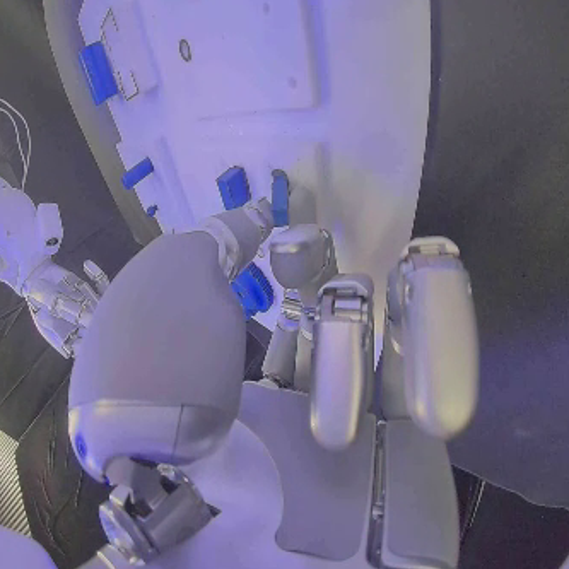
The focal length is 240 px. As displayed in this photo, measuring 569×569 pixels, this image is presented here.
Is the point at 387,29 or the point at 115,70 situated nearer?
the point at 387,29

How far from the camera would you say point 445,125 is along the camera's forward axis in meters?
0.076

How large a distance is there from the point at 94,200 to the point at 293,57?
1.060m

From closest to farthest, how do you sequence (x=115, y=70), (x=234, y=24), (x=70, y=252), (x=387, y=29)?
(x=387, y=29), (x=234, y=24), (x=115, y=70), (x=70, y=252)

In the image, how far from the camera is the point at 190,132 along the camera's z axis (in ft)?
0.534

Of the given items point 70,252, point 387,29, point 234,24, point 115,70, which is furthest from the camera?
point 70,252

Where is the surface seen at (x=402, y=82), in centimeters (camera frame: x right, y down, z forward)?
(4.9, -6.2, 7.3)

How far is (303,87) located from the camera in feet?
0.297

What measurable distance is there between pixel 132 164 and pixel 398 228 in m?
0.325

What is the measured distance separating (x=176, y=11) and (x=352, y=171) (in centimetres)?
13.7

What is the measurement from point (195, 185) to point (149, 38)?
11.8 cm

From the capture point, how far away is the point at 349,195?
0.395ft

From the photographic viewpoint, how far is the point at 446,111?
0.072m

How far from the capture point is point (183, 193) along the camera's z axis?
230 mm

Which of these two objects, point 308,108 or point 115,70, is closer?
point 308,108

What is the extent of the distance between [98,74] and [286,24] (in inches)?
9.76

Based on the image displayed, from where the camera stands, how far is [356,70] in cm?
7.9

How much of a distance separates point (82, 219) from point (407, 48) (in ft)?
3.664

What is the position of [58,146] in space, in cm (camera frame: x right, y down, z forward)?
(-84.9, -40.4, 54.5)

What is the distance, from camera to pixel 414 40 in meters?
0.060

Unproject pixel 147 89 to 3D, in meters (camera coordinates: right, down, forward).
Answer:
(-0.114, -0.132, 0.146)

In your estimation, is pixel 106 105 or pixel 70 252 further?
pixel 70 252

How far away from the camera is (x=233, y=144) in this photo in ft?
0.472
